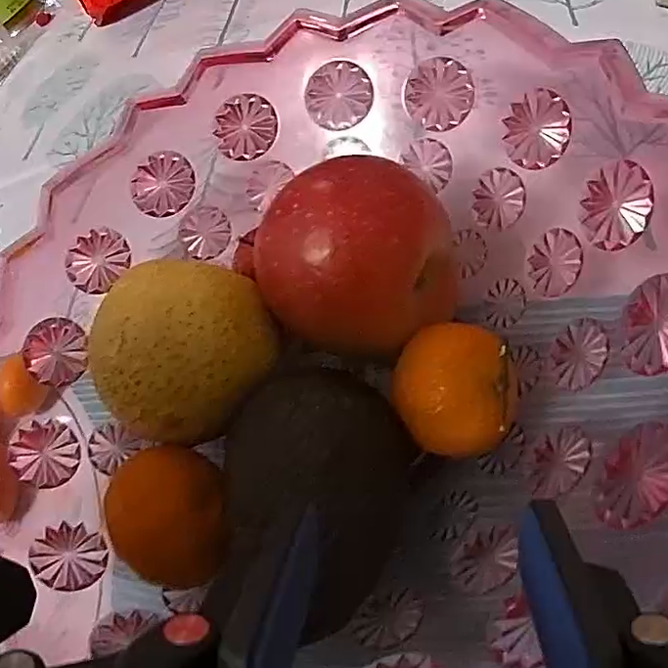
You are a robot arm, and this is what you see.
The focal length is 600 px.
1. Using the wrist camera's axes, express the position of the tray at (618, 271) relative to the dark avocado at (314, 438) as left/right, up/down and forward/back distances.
8.8 centimetres right, then 4.7 centimetres up, then 2.0 centimetres forward
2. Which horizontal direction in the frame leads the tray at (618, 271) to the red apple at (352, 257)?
left
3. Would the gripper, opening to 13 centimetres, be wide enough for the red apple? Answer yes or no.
yes
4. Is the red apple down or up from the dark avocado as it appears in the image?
up
